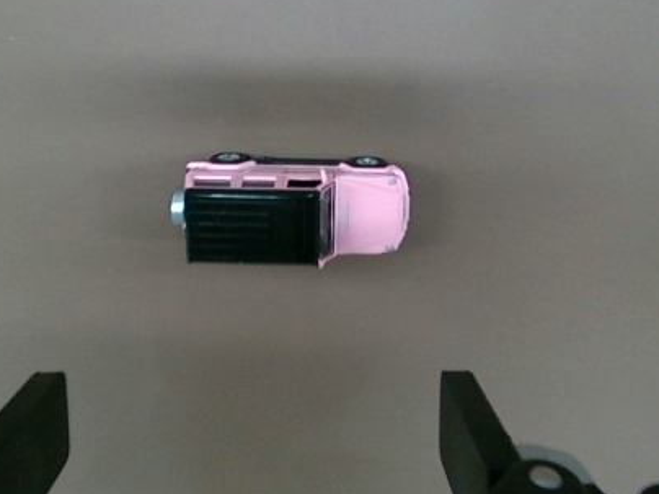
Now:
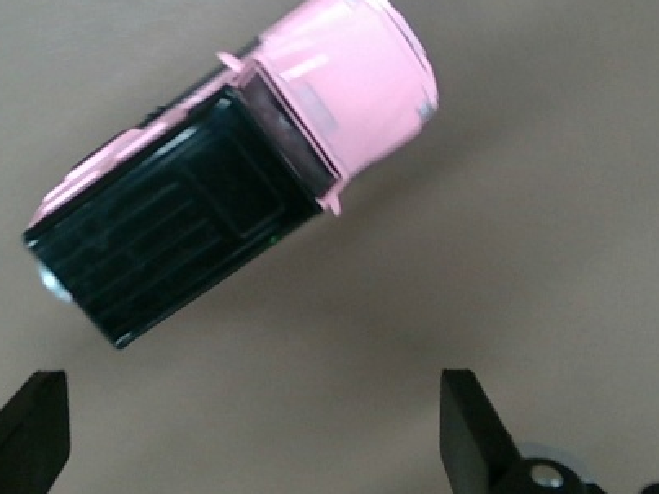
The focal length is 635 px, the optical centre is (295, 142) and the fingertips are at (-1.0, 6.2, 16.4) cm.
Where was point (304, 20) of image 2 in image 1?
[366, 175]
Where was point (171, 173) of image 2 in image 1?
[267, 208]
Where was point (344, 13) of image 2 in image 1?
[385, 185]
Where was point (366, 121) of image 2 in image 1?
[361, 237]
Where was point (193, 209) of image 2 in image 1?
[265, 228]
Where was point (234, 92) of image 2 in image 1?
[317, 193]
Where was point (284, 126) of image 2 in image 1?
[326, 217]
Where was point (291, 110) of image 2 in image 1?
[333, 212]
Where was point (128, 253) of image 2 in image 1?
[224, 227]
